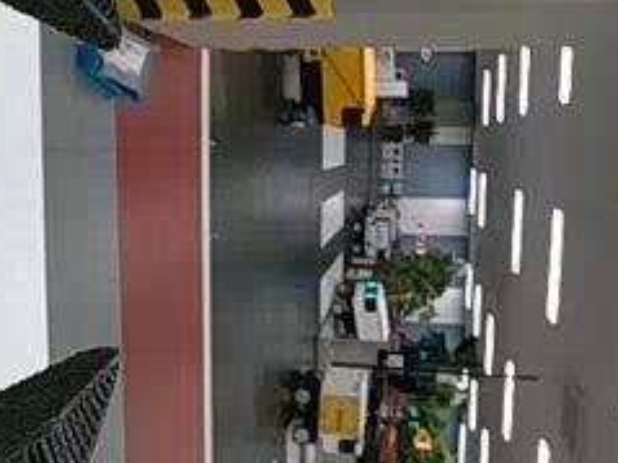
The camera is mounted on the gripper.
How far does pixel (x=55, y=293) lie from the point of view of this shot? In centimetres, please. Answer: 184.6
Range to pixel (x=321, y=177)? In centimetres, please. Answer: 669.7
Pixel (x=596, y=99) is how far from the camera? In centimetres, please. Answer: 488.5
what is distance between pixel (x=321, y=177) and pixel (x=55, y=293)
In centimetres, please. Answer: 501.9
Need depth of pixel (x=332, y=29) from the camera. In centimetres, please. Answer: 222.4
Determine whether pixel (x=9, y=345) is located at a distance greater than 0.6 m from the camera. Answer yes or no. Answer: No
